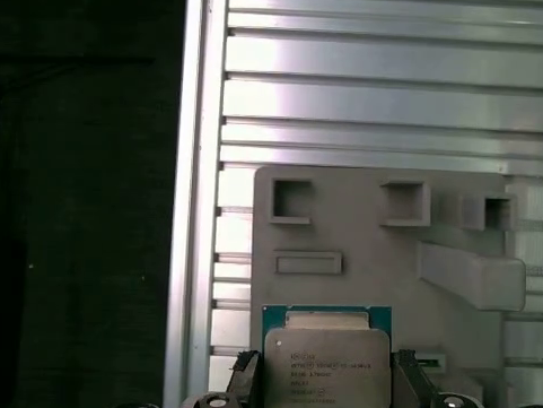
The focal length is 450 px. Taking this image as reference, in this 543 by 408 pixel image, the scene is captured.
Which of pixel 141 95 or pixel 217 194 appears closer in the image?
pixel 217 194

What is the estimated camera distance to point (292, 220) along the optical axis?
0.345 metres

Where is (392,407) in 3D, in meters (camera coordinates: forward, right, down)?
(0.150, 0.041, 0.069)

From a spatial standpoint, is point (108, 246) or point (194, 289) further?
point (108, 246)

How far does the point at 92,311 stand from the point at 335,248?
103.9cm

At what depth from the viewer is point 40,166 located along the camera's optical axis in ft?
4.108

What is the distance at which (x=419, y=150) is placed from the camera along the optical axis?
0.385 m

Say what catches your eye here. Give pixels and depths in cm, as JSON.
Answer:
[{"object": "slatted metal counter", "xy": [391, 63], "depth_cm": 38.6}, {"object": "cpu", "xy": [325, 383], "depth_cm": 15.0}, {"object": "grey tray", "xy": [391, 255], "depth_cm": 37.7}]

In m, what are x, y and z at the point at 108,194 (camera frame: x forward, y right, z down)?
(1.237, -0.438, -0.025)

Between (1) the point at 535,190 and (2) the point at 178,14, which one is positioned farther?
(2) the point at 178,14

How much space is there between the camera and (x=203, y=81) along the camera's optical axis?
0.397 meters

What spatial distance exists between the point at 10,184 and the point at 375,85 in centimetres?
118.6

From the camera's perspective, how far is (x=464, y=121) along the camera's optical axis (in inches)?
15.05

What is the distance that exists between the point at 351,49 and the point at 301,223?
0.165 metres

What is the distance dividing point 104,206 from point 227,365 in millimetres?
953

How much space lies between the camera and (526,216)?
378 mm

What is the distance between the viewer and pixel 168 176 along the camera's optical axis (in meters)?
1.222

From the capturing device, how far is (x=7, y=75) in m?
1.225
